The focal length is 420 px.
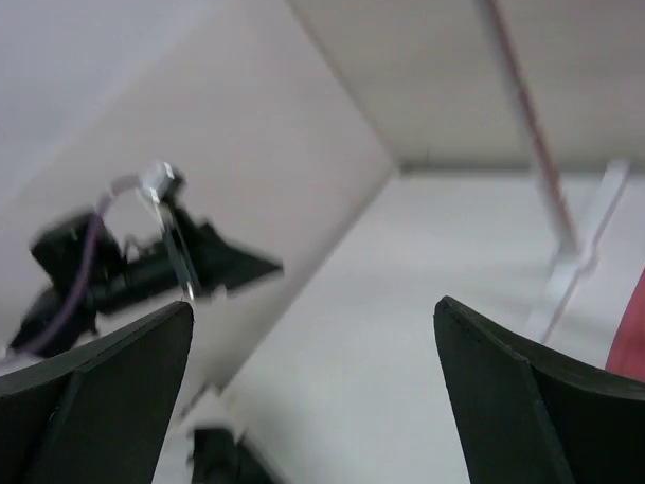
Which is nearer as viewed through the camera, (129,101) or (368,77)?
(129,101)

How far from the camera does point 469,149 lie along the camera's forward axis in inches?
35.31

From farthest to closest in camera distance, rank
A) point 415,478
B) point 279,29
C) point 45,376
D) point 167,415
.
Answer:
point 279,29
point 415,478
point 167,415
point 45,376

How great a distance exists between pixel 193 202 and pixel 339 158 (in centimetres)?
36.8

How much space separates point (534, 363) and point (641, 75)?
2.359 ft

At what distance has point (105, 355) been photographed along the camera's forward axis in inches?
3.62

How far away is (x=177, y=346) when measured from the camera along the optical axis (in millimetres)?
131

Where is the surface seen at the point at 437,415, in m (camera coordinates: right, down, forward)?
(0.157, 0.236, 0.561)

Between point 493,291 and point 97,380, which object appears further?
point 493,291

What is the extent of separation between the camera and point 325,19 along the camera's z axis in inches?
35.98

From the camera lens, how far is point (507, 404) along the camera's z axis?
8.8 cm

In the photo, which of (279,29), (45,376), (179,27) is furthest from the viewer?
(279,29)

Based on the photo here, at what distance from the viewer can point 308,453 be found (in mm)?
648

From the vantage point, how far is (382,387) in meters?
0.644

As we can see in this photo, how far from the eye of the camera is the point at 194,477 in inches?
23.98

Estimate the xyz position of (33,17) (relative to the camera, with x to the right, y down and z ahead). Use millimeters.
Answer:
(-461, -358, 673)

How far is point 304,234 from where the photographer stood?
3.352 feet

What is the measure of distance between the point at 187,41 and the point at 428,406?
0.765 m

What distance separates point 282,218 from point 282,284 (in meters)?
0.163

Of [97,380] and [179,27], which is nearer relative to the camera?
[97,380]

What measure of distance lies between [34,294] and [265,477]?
1.687 ft

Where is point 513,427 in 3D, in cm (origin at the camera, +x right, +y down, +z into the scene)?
(4.0, 3.8, 8.5)

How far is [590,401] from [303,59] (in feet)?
3.181
